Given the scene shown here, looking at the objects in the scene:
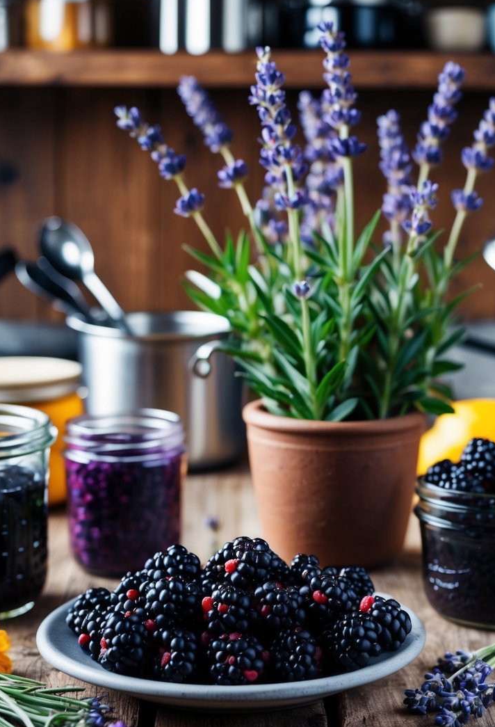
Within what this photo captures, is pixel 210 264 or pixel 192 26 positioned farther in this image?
pixel 192 26

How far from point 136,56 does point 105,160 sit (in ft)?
1.03

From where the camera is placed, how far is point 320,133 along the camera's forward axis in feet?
3.64

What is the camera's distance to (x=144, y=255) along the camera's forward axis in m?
1.96

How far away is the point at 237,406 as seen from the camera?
4.68 ft

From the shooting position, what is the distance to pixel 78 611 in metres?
0.74

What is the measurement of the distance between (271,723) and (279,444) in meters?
0.32

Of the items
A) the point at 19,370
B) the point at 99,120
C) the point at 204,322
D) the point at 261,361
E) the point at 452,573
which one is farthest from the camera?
the point at 99,120

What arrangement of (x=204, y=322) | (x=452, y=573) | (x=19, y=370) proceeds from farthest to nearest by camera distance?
(x=204, y=322), (x=19, y=370), (x=452, y=573)

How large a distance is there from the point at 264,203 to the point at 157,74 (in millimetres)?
717

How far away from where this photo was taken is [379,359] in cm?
99

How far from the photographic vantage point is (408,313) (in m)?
1.02

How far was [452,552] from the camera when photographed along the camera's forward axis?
2.78ft

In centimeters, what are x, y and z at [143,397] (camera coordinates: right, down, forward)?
(-14, 5, 134)

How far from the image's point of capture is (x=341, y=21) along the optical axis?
1594 millimetres

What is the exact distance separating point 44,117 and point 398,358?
1.19m

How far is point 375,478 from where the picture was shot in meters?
0.95

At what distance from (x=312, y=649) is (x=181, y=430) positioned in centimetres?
41

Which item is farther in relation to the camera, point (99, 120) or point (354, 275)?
point (99, 120)

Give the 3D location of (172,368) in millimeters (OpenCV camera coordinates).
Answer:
(-104, 7, 1346)

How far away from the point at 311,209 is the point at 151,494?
38 cm

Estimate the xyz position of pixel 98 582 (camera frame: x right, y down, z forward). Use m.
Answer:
(-0.15, 0.22, 0.98)

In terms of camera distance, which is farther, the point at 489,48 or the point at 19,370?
the point at 489,48
